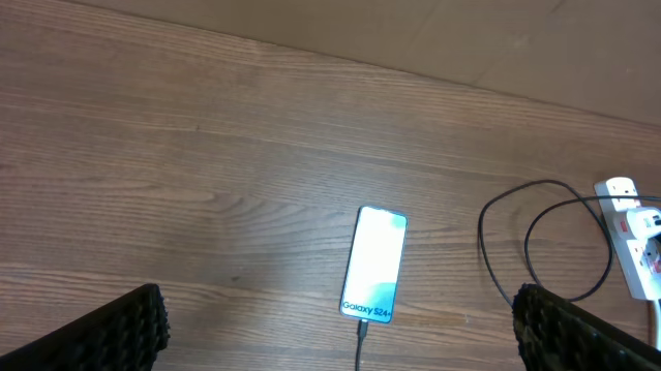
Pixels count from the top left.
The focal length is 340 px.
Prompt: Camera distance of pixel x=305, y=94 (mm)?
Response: around 530 millimetres

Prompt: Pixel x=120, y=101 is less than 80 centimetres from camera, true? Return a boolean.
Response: true

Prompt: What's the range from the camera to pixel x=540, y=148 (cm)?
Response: around 59.9 centimetres

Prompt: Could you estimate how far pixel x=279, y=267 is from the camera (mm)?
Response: around 467 millimetres

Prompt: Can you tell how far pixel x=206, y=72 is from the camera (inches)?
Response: around 19.9 inches

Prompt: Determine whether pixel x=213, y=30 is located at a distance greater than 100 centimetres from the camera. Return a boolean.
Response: false

